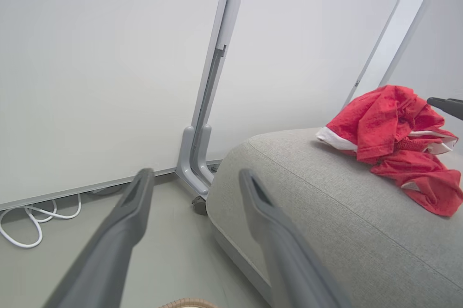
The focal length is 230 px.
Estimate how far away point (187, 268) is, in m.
0.584
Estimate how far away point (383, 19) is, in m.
1.070
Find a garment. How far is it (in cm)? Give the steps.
Location: (385, 129)
Opposite edges: (384, 176), (430, 106)
Apparent size = sqrt((430 - 384)^2 + (176 - 106)^2) = 84 px
Real size ≈ 14.4 cm
Depth = focal length * real size / apparent size = 230 * 14.4 / 84 = 39.4 cm
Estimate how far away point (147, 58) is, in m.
0.559
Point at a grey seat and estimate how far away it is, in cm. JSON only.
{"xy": [410, 260], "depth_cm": 28.8}
